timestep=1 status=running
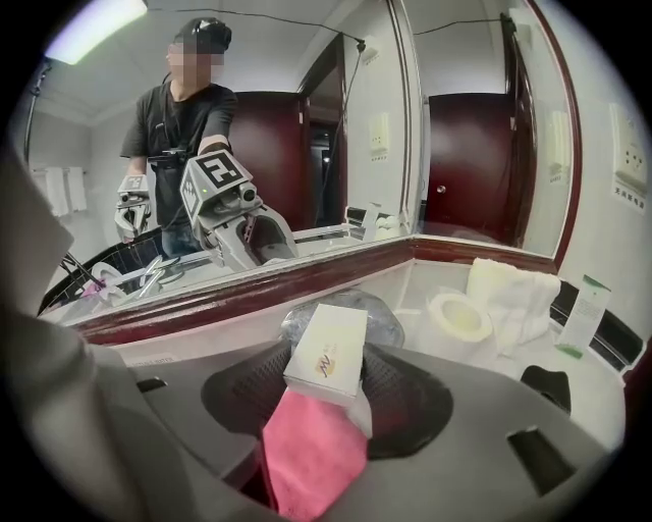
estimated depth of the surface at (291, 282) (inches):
5
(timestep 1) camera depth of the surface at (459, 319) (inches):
4
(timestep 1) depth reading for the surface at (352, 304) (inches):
6
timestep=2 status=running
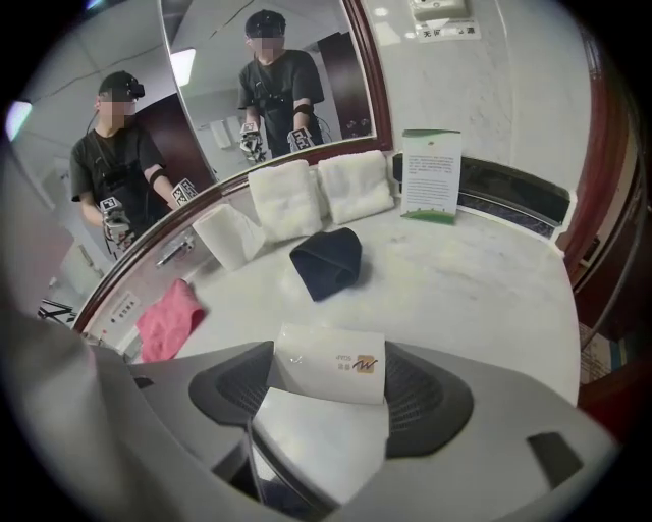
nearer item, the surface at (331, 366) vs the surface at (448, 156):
surface at (331, 366)
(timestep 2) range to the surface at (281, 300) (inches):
7
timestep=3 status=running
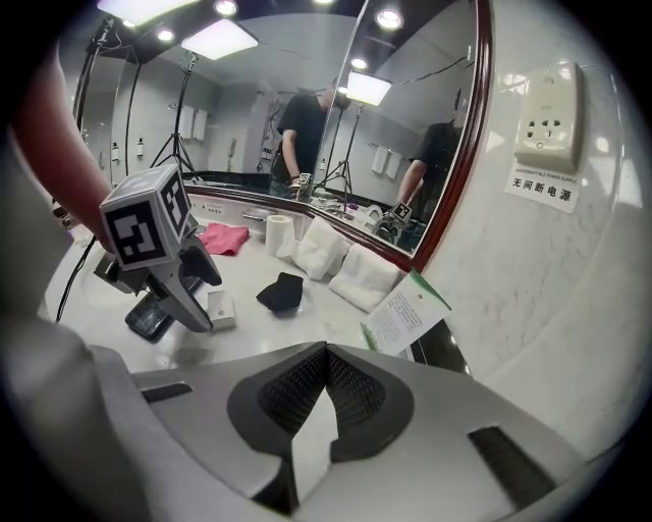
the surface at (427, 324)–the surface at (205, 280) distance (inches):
14
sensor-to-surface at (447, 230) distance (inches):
9
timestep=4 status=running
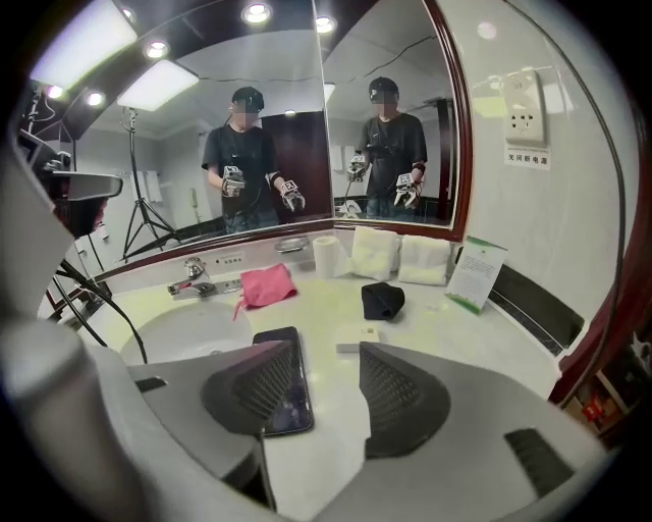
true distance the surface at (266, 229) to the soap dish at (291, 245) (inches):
4
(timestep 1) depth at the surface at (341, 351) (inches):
4
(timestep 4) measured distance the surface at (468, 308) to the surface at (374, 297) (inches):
8
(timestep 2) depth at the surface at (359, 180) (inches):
10
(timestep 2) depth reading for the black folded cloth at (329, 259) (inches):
6
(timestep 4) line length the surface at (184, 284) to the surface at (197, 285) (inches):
2
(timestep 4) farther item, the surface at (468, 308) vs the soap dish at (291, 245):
soap dish at (291, 245)
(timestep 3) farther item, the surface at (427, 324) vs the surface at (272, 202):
surface at (272, 202)
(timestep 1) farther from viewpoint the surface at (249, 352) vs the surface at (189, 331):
surface at (189, 331)
